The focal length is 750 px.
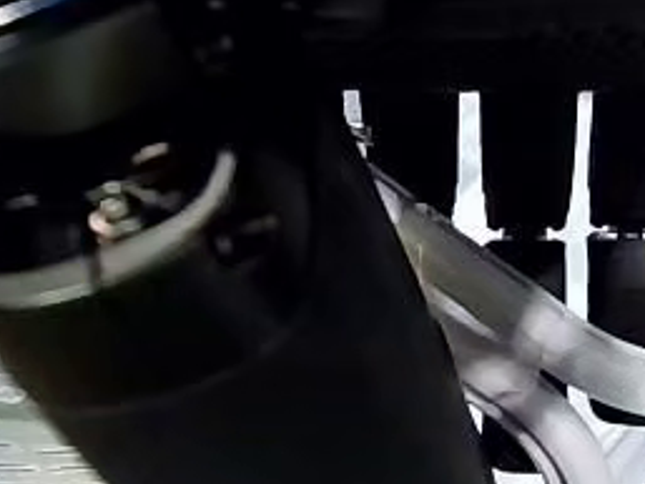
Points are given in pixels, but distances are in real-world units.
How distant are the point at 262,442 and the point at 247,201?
1.8 cm

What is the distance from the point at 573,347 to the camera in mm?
106

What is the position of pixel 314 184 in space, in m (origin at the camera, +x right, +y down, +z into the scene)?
(0.000, -0.004, 0.056)

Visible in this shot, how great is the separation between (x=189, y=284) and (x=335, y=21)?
2.3cm

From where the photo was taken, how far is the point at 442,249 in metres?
0.111

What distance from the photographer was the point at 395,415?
0.197ft

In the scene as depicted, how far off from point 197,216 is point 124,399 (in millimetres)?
13

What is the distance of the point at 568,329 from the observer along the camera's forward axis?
0.107 meters

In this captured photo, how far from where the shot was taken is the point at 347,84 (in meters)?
0.072

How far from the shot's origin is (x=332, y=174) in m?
0.058

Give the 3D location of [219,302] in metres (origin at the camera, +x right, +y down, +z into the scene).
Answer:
(-0.007, 0.004, 0.052)

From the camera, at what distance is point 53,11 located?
5.5cm

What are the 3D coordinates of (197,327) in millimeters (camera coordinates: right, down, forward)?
(-8, 6, 52)

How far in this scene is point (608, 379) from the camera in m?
0.104

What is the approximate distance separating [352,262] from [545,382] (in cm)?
6.0

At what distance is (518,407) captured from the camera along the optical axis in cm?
10.3
